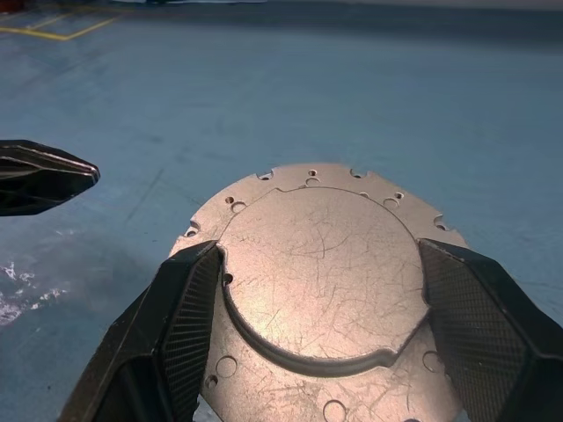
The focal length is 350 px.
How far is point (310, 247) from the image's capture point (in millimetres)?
100

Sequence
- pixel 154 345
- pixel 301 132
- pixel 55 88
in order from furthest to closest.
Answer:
pixel 55 88 > pixel 301 132 > pixel 154 345

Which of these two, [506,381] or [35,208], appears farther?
[35,208]

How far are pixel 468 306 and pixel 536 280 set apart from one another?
0.125m

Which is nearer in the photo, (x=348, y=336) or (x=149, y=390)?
(x=149, y=390)

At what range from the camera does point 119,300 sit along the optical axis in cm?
17.8

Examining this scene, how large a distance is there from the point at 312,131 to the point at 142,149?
14.7 centimetres

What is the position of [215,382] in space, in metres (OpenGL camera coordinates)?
(-0.015, -0.041, -0.082)

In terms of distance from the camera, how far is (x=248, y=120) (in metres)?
0.311

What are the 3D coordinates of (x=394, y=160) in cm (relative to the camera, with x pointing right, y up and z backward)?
(8.3, 3.7, -24.9)

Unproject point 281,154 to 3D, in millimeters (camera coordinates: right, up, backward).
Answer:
(2, 45, -270)

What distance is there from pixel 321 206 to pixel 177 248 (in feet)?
0.153

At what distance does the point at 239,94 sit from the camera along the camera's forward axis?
0.349m

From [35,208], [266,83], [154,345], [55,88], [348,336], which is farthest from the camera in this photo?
[55,88]

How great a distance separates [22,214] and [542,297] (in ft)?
0.756

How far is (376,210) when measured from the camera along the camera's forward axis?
0.353 ft

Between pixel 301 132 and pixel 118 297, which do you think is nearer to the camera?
pixel 118 297

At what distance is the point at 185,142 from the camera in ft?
0.966

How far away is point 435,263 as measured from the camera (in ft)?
0.296

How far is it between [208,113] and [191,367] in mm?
288

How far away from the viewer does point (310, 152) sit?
26.7 cm

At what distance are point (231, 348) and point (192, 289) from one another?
0.070 feet

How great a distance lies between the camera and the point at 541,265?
0.564 ft
